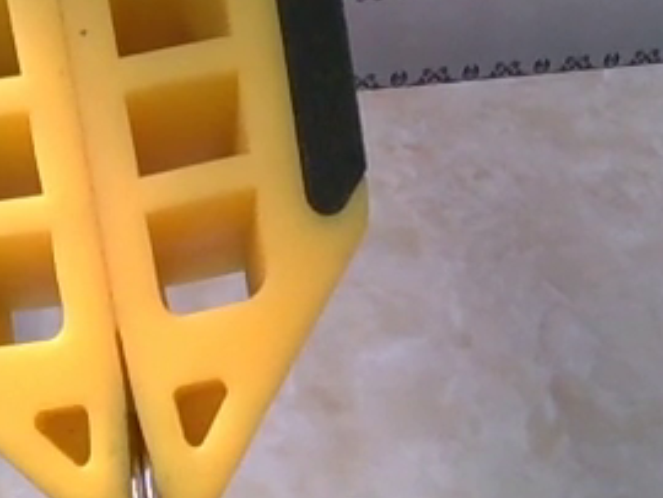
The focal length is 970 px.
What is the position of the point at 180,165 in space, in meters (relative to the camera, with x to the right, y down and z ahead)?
(-0.015, -0.008, 0.097)

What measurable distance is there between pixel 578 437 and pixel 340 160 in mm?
409

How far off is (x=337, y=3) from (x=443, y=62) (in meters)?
0.710

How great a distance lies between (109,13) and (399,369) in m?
0.423

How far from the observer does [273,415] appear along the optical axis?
46.6cm

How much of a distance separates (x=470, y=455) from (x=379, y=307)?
0.101 m

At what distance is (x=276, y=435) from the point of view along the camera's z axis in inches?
18.01

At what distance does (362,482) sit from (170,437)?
14.34 inches

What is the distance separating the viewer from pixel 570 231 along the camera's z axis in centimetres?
58.6

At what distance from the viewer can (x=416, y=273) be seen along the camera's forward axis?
55.1 centimetres

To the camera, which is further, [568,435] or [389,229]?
[389,229]

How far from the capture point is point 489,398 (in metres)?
0.485

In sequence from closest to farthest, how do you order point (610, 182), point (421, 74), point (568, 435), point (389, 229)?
point (568, 435), point (389, 229), point (610, 182), point (421, 74)

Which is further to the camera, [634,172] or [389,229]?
[634,172]

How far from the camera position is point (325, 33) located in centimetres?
8.8

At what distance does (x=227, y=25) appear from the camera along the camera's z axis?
0.087 meters

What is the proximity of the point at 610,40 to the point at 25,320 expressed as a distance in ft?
2.536

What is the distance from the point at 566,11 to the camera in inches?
30.70

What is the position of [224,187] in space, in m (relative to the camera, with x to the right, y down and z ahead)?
(-0.010, -0.006, 0.088)

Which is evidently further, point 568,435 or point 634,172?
point 634,172

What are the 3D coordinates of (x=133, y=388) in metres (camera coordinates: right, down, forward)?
(-0.018, 0.013, 0.089)

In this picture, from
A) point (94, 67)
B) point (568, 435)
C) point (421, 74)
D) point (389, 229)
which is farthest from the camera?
point (421, 74)

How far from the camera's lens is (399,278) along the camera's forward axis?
21.52 inches
